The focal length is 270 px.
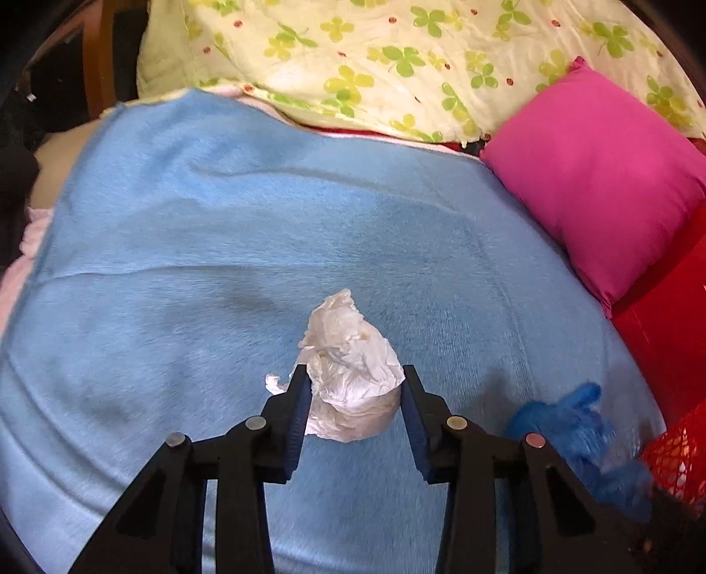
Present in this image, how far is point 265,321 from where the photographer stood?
0.546 feet

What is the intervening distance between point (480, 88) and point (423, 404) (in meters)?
0.713

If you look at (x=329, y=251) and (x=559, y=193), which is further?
(x=559, y=193)

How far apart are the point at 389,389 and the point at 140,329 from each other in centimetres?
16.8

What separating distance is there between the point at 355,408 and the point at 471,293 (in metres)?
0.144

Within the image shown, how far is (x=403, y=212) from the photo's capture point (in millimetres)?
253

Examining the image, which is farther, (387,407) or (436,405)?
(387,407)

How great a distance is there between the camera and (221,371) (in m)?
0.143

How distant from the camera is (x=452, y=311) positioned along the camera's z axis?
19.2cm

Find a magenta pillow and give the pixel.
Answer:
(605, 176)

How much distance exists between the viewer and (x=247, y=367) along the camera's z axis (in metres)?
0.148

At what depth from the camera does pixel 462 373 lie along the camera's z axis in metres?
0.165

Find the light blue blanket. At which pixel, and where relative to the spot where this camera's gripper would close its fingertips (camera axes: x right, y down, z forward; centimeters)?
[221, 242], offset (-10.8, -8.5, 7.0)

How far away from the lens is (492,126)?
1.617ft

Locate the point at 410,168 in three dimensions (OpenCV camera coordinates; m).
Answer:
(0.077, -0.179, 0.324)

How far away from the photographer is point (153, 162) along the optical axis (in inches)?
8.62

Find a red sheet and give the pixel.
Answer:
(666,309)

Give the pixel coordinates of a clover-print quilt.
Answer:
[397, 62]

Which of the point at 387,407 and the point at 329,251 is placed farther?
the point at 329,251

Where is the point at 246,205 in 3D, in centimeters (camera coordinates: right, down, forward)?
(-10.0, -9.2, 23.2)

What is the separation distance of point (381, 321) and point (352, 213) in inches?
4.53

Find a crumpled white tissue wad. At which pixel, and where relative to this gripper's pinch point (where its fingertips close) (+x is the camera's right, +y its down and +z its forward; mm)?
(353, 375), offset (0, -4, -19)
